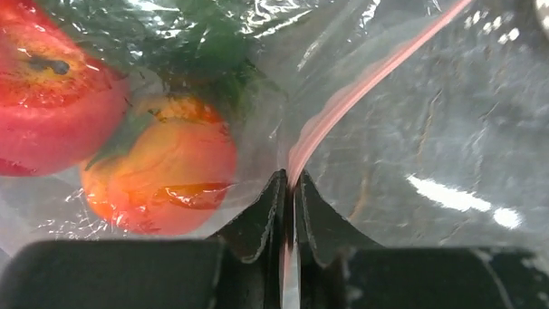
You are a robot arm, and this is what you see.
[INFO] the food at column 161, row 188 offset left or right of the fingertips: left by 5.9cm
[INFO] sensor-to-food at column 161, row 188 distance: 16.1cm
